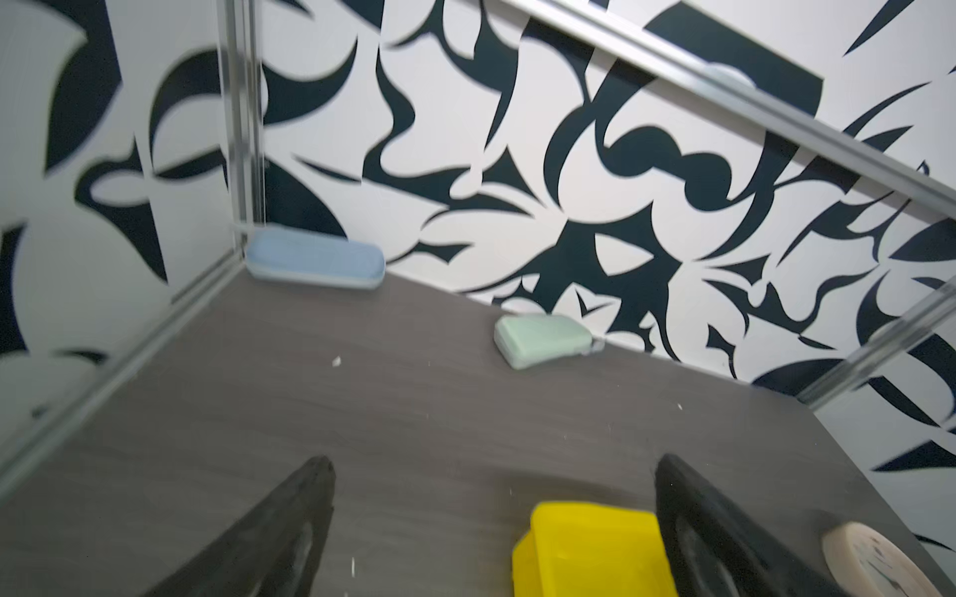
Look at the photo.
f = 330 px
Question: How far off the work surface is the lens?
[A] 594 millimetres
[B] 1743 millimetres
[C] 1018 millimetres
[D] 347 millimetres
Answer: D

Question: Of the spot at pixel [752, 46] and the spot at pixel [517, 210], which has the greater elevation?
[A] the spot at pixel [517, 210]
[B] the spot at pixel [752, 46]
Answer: B

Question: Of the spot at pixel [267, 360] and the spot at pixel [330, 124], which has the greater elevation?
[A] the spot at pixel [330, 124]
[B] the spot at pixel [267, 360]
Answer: A

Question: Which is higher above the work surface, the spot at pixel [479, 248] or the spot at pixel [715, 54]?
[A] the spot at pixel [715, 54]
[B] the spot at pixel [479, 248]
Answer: A

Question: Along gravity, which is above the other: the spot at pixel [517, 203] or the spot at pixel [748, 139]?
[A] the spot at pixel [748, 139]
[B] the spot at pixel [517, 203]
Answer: A

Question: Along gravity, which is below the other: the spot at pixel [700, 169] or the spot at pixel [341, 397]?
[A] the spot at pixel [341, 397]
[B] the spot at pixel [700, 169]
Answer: A

